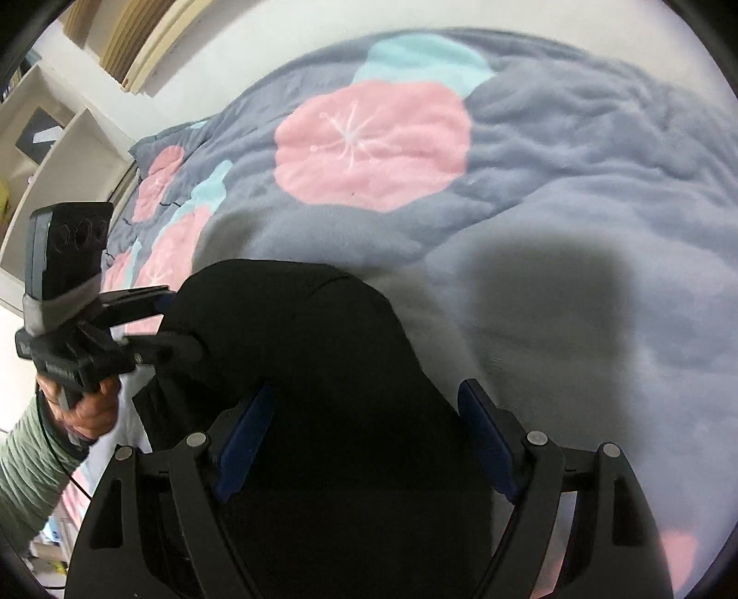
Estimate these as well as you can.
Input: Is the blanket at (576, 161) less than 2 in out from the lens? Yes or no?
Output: No.
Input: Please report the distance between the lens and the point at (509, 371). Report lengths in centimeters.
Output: 13.0 cm.
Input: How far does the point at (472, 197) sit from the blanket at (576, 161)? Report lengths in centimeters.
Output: 8.5 cm.
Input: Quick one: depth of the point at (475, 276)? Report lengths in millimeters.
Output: 154 mm.
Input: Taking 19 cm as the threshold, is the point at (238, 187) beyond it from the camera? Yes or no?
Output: Yes.
